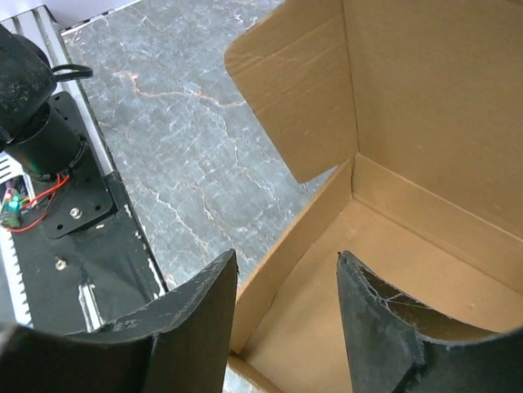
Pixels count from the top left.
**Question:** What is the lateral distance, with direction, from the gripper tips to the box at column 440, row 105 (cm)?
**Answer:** right by 7.7 cm

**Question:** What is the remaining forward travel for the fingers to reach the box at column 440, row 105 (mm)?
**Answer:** 73 mm

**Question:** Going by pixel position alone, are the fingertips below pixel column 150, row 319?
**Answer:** no

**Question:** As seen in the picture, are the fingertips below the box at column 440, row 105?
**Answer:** yes

